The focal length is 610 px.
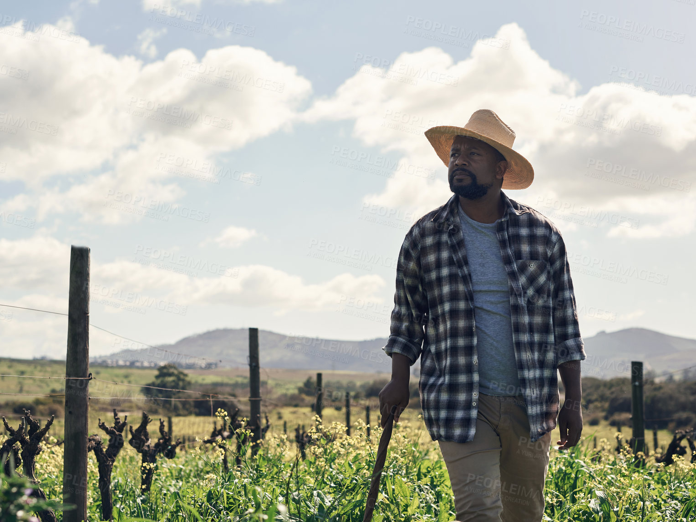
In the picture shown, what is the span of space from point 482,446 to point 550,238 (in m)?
1.34

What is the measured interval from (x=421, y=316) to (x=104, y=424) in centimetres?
384

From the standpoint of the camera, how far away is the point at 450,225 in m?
3.61

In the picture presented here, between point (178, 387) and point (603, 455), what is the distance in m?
52.5

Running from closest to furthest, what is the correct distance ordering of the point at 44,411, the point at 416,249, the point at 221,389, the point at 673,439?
the point at 416,249 → the point at 673,439 → the point at 44,411 → the point at 221,389

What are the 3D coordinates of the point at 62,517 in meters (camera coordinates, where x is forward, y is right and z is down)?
(4.62, -2.14, 1.92)

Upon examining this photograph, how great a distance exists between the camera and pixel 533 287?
3527mm

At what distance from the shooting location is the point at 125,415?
18.8ft

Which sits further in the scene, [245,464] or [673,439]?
[673,439]

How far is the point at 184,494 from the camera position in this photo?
4581 millimetres

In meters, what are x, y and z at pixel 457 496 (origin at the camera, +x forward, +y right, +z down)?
(3.12, 0.57, 1.21)

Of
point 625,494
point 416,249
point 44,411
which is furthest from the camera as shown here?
point 44,411

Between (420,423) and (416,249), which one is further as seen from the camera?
(420,423)

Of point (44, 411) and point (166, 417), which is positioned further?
point (44, 411)

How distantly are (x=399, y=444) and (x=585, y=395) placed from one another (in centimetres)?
4238

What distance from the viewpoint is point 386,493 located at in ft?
14.8

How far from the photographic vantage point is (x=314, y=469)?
5260 mm

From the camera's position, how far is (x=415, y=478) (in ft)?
17.4

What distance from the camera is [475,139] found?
373cm

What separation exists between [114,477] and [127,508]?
187cm

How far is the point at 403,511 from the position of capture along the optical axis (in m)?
4.27

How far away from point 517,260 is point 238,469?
297 centimetres

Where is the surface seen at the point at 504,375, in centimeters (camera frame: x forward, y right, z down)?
(333, 86, 63)
